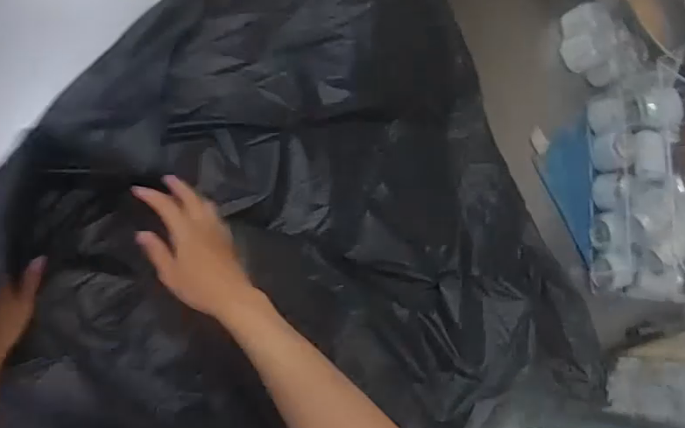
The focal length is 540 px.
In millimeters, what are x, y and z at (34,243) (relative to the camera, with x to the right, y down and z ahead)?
(-354, 32, 552)

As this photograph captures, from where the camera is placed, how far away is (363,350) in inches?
28.16

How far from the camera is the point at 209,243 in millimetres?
547

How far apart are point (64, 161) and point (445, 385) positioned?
1.948 feet

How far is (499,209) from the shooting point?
83.4cm

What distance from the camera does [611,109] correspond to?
923 mm

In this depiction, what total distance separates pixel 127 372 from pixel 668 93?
971 mm

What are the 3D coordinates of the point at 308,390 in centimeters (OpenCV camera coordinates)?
(-2.5, 15.0, 44.4)

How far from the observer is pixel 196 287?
0.515m

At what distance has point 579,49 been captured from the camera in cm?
92.7

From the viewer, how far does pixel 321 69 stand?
711 mm

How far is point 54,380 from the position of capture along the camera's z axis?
0.565 m

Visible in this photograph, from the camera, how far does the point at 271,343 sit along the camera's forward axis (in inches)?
18.93

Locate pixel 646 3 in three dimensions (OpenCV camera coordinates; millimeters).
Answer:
(844, -549, 1199)
